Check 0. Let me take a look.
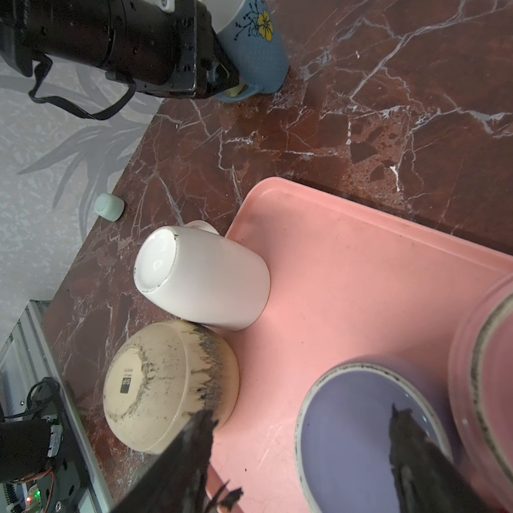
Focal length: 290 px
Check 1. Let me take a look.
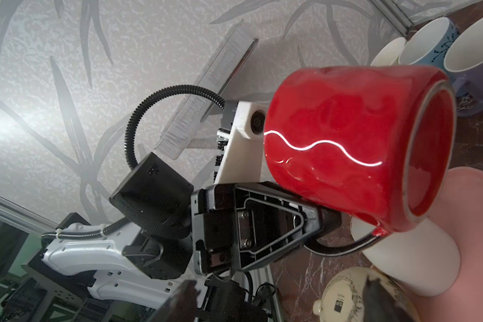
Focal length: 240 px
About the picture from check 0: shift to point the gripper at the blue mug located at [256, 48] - 50 millimeters to the left, then 141 millimeters up
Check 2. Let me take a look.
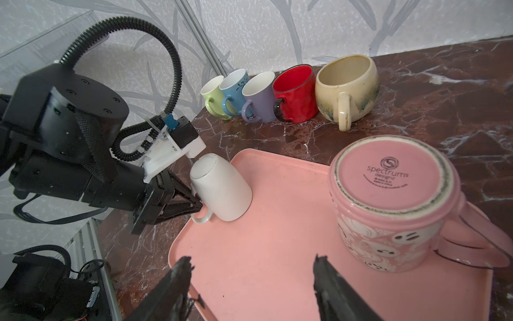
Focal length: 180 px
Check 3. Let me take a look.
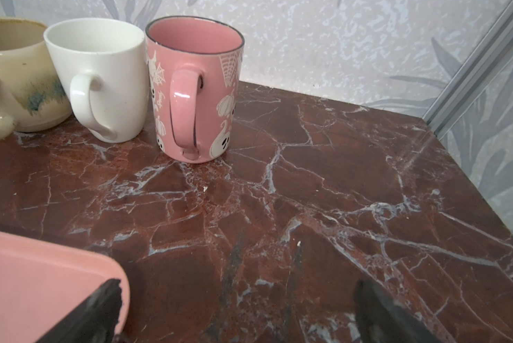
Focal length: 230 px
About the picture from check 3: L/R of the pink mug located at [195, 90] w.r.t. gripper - left
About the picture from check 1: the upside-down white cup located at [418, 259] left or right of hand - right
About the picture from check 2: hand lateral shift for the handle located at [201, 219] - 97 millimeters to the left
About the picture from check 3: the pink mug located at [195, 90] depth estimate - 166 millimeters
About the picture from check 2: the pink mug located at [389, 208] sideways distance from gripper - 99 millimeters to the right
